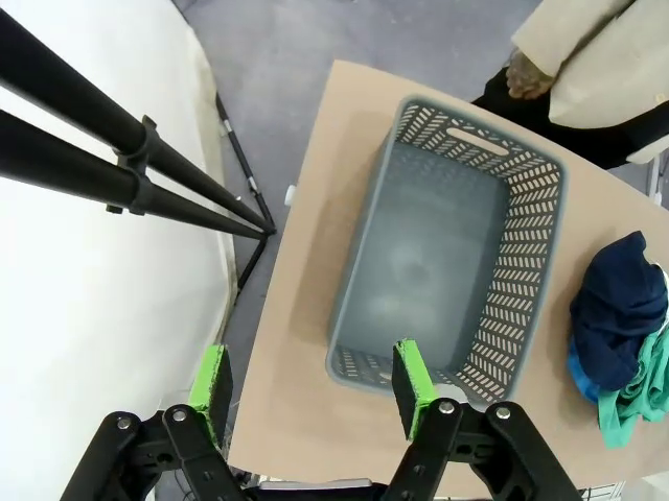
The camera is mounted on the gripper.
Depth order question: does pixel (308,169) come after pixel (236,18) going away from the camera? No.
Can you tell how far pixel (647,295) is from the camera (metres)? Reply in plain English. The estimated depth of pixel (647,295) from the camera is 0.410m.
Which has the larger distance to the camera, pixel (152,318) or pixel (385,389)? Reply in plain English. For pixel (152,318) versus pixel (385,389), the deeper object is pixel (152,318).
